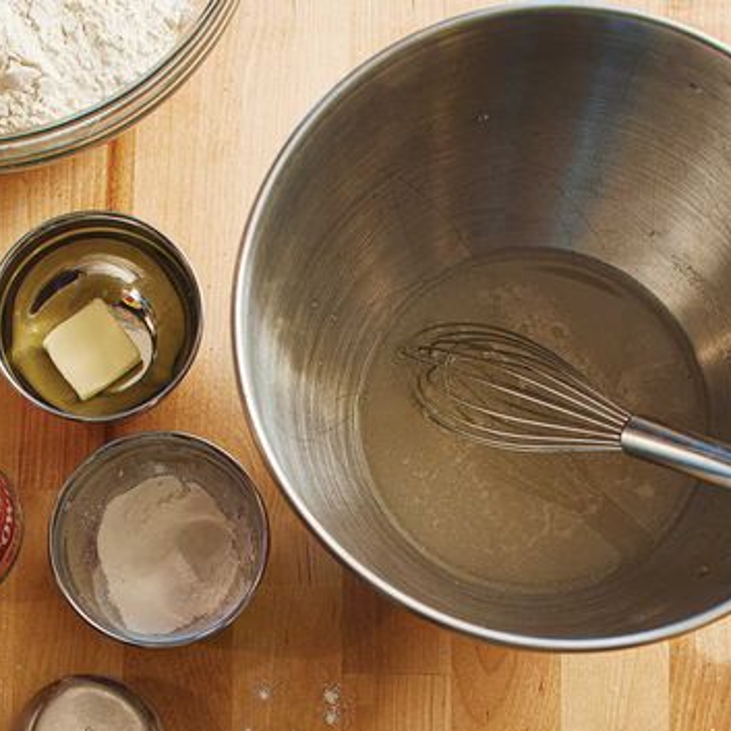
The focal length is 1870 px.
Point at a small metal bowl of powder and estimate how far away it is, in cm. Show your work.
Location: (158, 539)
Opposite edges: (52, 564), (266, 516)
Span in the image = sqrt((266 - 52)^2 + (564 - 516)^2) = 219 px
Actual span: about 9.0 cm
Depth = focal length * actual span / span in the image = 1870 * 9.0 / 219 = 76.8 cm
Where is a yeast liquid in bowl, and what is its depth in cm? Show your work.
Location: (531, 489)
Opposite edges: (473, 580), (597, 261)
Span in the image = sqrt((597 - 473)^2 + (580 - 261)^2) = 342 px
Actual span: about 14.4 cm
Depth = focal length * actual span / span in the image = 1870 * 14.4 / 342 = 78.7 cm
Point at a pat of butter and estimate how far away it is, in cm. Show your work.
Location: (92, 348)
Opposite edges: (81, 309), (100, 392)
Span in the image = sqrt((100 - 81)^2 + (392 - 309)^2) = 85 px
Actual span: about 3.5 cm
Depth = focal length * actual span / span in the image = 1870 * 3.5 / 85 = 77.0 cm
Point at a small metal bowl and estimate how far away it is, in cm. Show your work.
Location: (119, 481)
Opposite edges: (52, 570), (249, 479)
Span in the image = sqrt((249 - 52)^2 + (570 - 479)^2) = 217 px
Actual span: about 8.9 cm
Depth = focal length * actual span / span in the image = 1870 * 8.9 / 217 = 76.7 cm
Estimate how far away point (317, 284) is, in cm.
75.6
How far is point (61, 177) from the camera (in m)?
0.80
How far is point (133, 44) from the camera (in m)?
0.76
